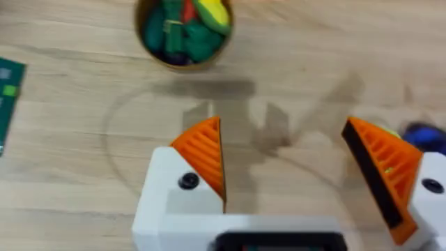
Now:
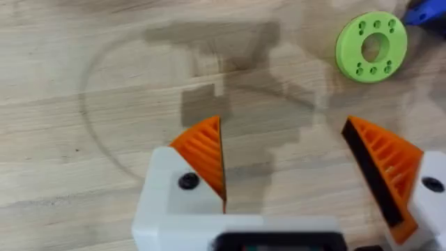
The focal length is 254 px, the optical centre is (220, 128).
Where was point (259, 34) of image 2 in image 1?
[304, 125]
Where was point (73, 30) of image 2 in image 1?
[177, 97]
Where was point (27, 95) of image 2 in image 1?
[130, 134]
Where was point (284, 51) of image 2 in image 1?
[320, 141]
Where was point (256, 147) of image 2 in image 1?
[288, 209]
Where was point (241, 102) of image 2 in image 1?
[283, 171]
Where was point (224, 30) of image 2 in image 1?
[281, 118]
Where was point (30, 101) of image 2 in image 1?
[130, 139]
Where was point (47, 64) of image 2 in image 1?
[151, 116]
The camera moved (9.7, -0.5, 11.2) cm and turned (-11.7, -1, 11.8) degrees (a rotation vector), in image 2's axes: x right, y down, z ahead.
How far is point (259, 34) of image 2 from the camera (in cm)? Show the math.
In image 1: (304, 125)
Lens distortion: small
Corrected for the turn = (304, 125) rotated by (11.7, 1, -11.8) degrees = (304, 54)
Shift in x = 304 − 259 = 45 px
Pixels from centre = 304 − 220 = 84 px
Depth = (focal length × move right − pixels from centre × move ahead) / shift = (254 × 9.7 − 84 × 11.2) / 45 = (2463.8 − 940.8) / 45 = 1523 / 45 = 33.8 cm
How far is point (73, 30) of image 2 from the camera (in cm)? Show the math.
In image 1: (177, 97)
Lens distortion: small
Corrected for the turn = (177, 97) rotated by (11.7, 1, -11.8) degrees = (169, 52)
Shift in x = 169 − 73 = 96 px
Pixels from centre = 169 − 220 = -51 px
Depth = (focal length × move right − pixels from centre × move ahead) / shift = (254 × 9.7 − (-51) × 11.2) / 96 = (2463.8 − (-571.2)) / 96 = 3035 / 96 = 31.6 cm
